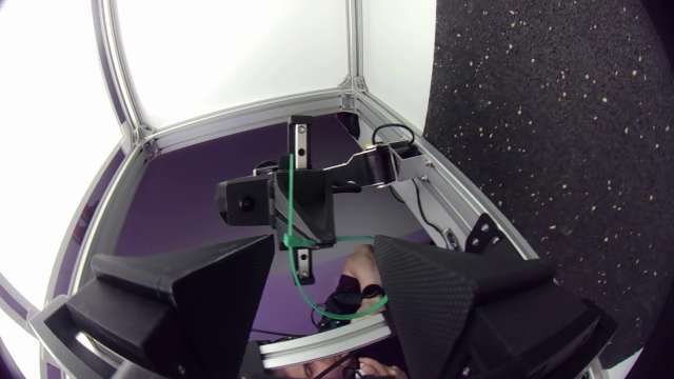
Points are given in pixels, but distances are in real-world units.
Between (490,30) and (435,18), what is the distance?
0.459 ft

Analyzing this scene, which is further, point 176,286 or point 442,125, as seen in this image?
point 442,125

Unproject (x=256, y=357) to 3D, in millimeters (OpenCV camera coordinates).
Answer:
(-79, 200, 203)

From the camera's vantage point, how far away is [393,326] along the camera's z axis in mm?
228

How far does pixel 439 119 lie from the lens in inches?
16.37

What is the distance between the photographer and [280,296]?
4.297 feet

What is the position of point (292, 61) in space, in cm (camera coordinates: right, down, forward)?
(-10.8, -35.9, 67.3)

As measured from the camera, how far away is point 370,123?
694 mm

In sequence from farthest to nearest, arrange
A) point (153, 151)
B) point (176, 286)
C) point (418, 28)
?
point (153, 151), point (418, 28), point (176, 286)

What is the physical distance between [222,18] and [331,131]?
188.2 centimetres

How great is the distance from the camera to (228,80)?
0.647m

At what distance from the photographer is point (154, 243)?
1593 millimetres

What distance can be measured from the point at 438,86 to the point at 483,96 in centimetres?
11.1

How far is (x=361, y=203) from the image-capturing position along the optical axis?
1830 mm

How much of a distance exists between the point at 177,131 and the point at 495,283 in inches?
31.95

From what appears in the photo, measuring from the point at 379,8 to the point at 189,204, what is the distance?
6.911ft

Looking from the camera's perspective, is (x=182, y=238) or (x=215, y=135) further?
(x=182, y=238)

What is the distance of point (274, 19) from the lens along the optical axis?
1.884 ft

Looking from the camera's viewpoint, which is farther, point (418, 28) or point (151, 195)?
point (151, 195)

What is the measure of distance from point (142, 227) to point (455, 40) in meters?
2.479

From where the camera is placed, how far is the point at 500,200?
305mm

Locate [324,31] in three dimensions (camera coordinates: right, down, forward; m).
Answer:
(-0.007, -0.451, 0.637)

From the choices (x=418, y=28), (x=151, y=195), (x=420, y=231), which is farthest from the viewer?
(x=151, y=195)
